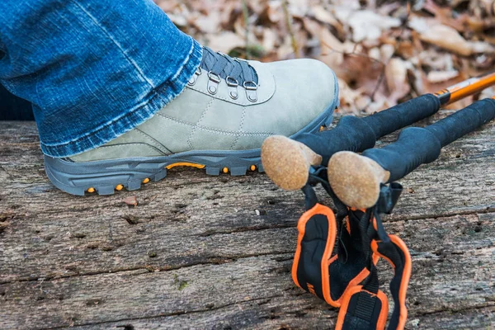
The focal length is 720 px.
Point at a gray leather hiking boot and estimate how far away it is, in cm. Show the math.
Pixel: (208, 124)
Opposite edges: (54, 184), (334, 75)
Span in pixels = sqrt((334 - 54)**2 + (184 - 75)**2) = 300 px
Physical span ~ 28.6 cm
Depth = focal length * physical span / span in pixels = 720 * 28.6 / 300 = 68.6 cm
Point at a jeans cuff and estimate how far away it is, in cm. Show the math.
Pixel: (134, 111)
Opposite edges: (52, 156), (202, 54)
Span in pixels = sqrt((202 - 52)**2 + (156 - 54)**2) = 181 px
Physical span ~ 16.4 cm
Depth = focal length * physical span / span in pixels = 720 * 16.4 / 181 = 65.2 cm
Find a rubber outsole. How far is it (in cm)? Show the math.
Pixel: (156, 167)
Opposite edges: (52, 181), (332, 120)
Span in pixels = sqrt((332 - 52)**2 + (181 - 120)**2) = 287 px
Physical span ~ 27.3 cm
Depth = focal length * physical span / span in pixels = 720 * 27.3 / 287 = 68.5 cm
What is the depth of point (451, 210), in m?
0.667
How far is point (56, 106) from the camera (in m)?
0.629
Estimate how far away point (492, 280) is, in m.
0.606
